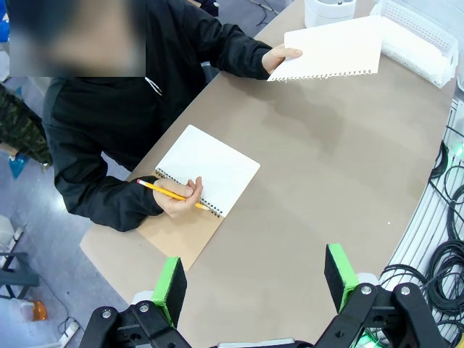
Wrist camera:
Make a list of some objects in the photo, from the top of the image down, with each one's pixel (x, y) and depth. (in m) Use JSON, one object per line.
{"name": "spiral notebook", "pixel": [353, 47], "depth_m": 0.374}
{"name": "black cable coil", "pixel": [439, 170], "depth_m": 0.611}
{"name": "spiral notebook", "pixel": [225, 172], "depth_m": 0.579}
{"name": "black cable coil", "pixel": [453, 234], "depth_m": 0.552}
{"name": "orange bottle", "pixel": [39, 310], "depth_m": 1.399}

